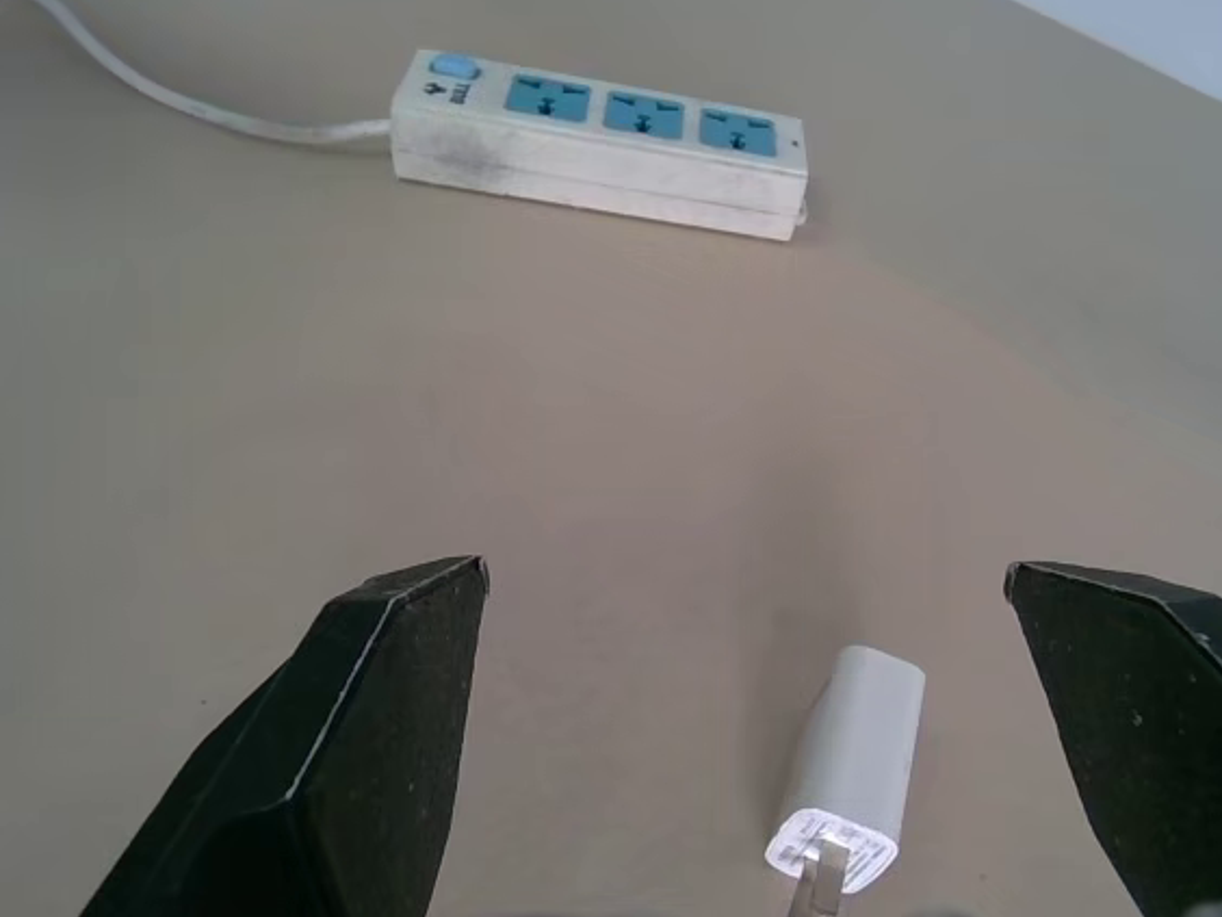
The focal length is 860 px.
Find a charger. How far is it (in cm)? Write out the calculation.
Position in the image: (846, 768)
Edges: (791, 774), (905, 810)
Size in the image = sqrt((905 - 791)^2 + (810 - 774)^2) = 120 px
Real size ≈ 2.9 cm
Depth = focal length * real size / size in the image = 860 * 2.9 / 120 = 20.8 cm
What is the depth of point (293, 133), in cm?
36.2
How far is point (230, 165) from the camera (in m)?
0.347
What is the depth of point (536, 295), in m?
0.336
